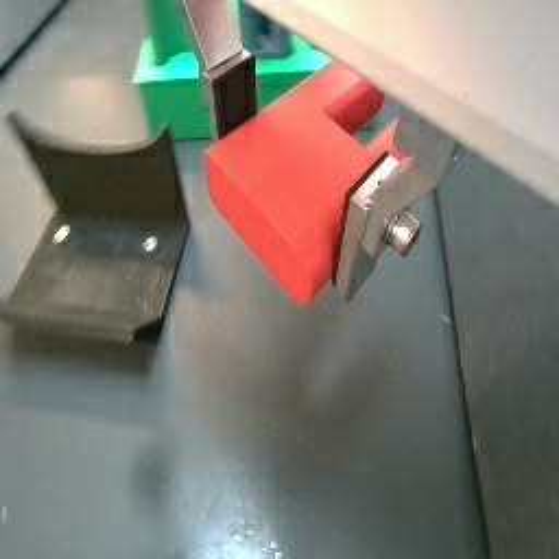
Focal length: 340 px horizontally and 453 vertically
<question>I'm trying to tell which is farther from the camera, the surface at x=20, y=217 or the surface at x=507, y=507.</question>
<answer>the surface at x=20, y=217</answer>
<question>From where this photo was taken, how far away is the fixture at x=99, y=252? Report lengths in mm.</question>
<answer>271 mm</answer>
